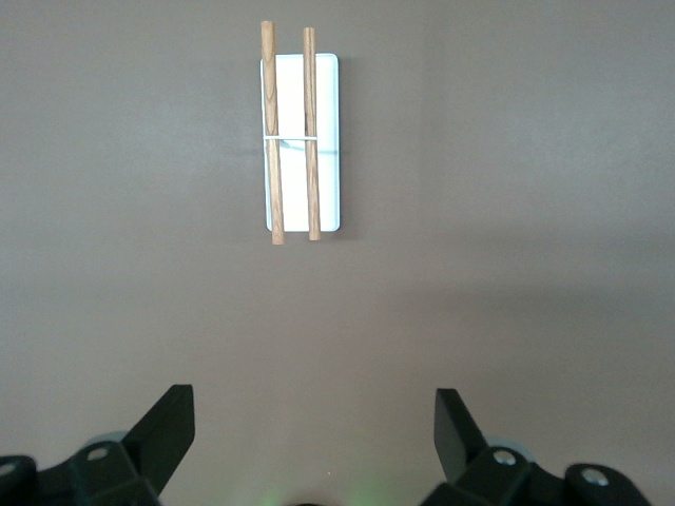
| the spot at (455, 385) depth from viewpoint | 62.3 centimetres |
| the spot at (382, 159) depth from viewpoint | 57.2 centimetres |
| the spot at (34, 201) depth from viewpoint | 61.1 centimetres |
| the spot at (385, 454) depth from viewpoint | 65.0 centimetres |
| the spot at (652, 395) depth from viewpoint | 60.8 centimetres |
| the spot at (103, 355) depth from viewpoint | 64.9 centimetres |
